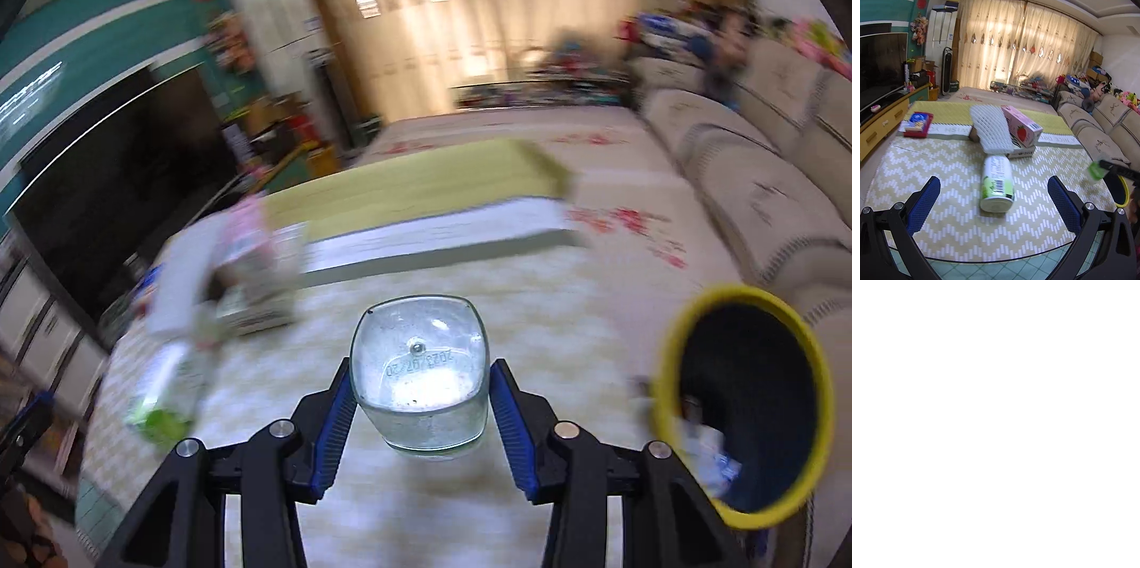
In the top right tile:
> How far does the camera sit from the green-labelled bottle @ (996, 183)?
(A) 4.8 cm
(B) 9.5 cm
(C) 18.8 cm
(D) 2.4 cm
(C)
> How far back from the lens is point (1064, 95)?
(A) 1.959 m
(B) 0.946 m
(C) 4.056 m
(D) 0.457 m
(A)
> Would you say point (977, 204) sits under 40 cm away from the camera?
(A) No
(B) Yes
(B)
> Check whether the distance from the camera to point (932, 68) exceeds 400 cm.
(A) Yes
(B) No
(B)
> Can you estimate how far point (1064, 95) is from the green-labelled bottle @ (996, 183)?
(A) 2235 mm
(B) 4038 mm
(A)
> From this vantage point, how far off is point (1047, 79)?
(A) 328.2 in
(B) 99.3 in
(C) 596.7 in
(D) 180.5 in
(B)
